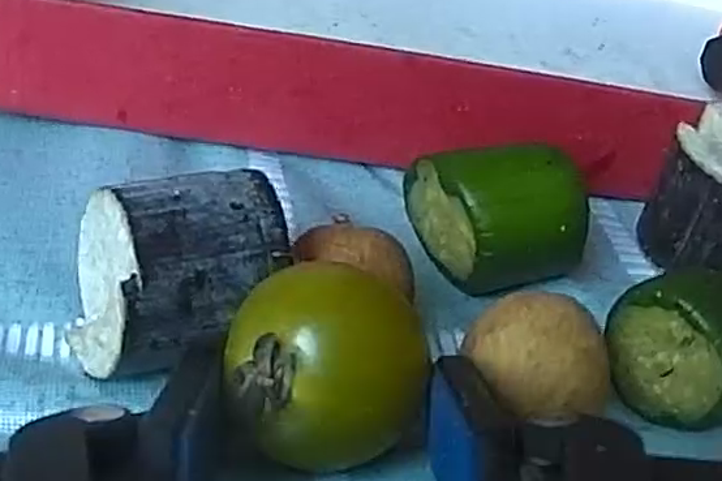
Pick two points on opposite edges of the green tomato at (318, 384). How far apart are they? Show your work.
Physical size: about 3.3 cm
Edges: (292, 465), (357, 269)
Apparent size = sqrt((357 - 292)^2 + (465 - 269)^2) = 206 px
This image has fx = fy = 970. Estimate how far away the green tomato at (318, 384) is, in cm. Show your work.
Depth = focal length * physical size / apparent size = 970 * 3.3 / 206 = 15.5 cm
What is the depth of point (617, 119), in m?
0.241
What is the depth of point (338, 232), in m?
0.187
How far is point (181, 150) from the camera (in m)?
0.247
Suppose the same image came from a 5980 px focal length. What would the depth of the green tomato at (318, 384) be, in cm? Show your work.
Depth = focal length * physical size / apparent size = 5980 * 3.3 / 206 = 95.8 cm
